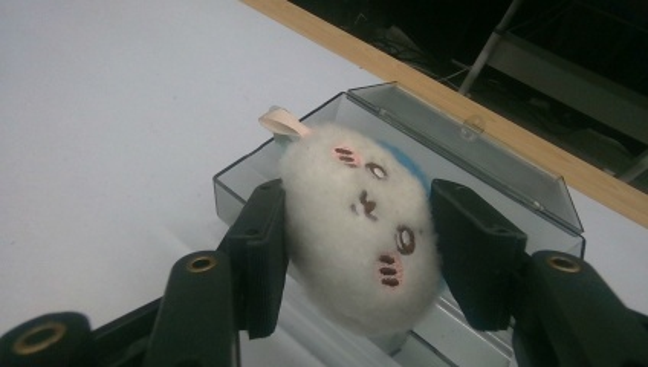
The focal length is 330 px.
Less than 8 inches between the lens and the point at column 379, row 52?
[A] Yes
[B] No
B
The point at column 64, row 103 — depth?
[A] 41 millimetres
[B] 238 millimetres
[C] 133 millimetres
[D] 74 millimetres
B
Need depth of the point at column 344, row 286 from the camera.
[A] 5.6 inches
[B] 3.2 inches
B
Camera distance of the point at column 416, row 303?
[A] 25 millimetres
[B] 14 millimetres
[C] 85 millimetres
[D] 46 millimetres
C
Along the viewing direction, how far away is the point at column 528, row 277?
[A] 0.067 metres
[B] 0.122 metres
A
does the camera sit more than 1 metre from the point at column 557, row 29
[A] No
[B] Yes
B
